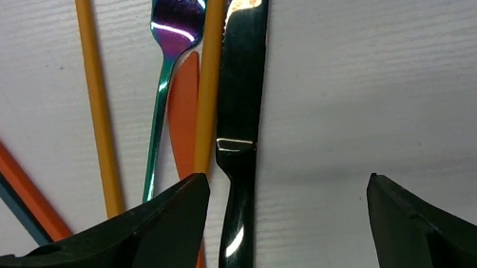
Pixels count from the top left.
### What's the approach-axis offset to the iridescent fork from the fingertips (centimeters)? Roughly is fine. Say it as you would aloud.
Six centimetres.

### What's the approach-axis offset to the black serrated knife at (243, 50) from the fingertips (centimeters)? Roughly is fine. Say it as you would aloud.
Five centimetres.

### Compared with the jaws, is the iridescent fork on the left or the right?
Left.

